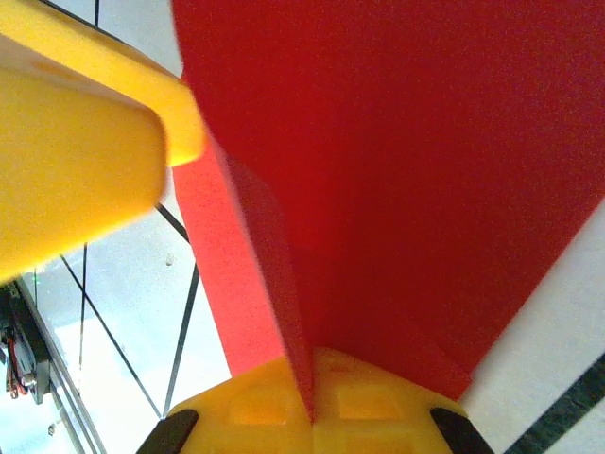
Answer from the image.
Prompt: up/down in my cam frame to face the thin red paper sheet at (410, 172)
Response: Up

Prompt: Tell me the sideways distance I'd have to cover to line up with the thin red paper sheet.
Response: Right: 0.7 inches

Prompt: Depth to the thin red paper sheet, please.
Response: 2.8 inches

